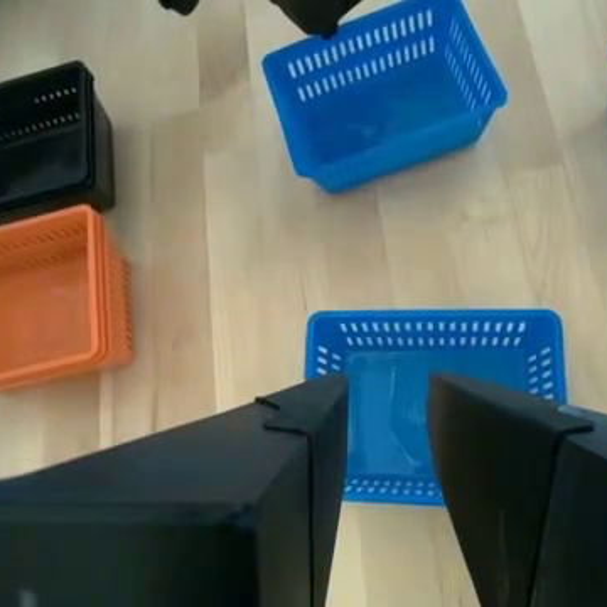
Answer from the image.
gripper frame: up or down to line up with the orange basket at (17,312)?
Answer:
down
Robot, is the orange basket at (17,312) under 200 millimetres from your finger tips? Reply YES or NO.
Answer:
NO
